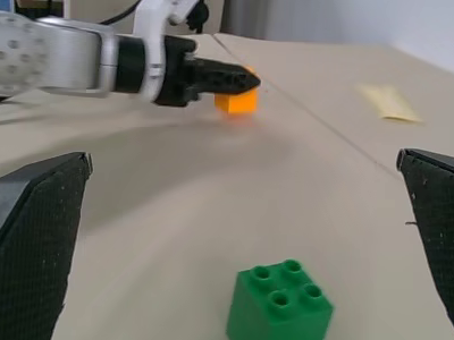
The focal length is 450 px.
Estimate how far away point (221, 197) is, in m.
0.313
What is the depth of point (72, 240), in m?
0.091
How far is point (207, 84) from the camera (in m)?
0.389
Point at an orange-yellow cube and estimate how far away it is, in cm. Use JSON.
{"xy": [234, 100], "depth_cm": 43.7}
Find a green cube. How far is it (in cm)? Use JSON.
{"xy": [279, 319], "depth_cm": 17.5}
